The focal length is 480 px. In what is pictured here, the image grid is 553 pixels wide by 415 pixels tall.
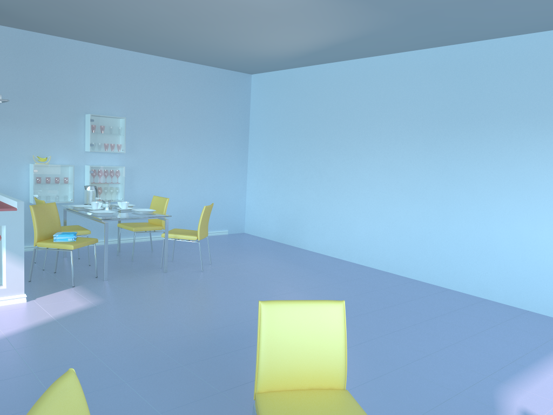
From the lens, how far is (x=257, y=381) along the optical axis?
179 centimetres

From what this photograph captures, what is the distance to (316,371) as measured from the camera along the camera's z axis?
184 centimetres

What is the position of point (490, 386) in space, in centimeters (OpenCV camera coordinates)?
(123, 103, 276)

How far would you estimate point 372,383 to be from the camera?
2.72 metres

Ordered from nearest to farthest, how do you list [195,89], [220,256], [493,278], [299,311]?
1. [299,311]
2. [493,278]
3. [220,256]
4. [195,89]

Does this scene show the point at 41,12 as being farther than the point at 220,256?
No

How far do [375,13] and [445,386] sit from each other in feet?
9.77

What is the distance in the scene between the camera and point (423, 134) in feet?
16.9

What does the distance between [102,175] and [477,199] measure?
170 inches

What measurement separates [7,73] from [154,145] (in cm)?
191

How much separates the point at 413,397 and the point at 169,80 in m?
5.32

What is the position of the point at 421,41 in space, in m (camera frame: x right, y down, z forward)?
(1.49, -1.70, 4.91)

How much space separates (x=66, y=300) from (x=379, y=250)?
3376mm

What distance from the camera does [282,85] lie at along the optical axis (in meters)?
6.92

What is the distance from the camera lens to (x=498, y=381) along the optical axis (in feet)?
9.27

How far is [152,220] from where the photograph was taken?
228 inches

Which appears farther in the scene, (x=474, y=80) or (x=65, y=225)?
(x=65, y=225)

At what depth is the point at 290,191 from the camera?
22.3 feet

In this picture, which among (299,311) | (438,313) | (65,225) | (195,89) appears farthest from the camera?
(195,89)

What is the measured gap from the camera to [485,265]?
180 inches

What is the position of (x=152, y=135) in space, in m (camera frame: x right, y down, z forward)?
(-1.68, -0.97, 6.48)

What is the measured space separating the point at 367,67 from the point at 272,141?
6.21 feet

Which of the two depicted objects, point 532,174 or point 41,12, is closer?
point 532,174
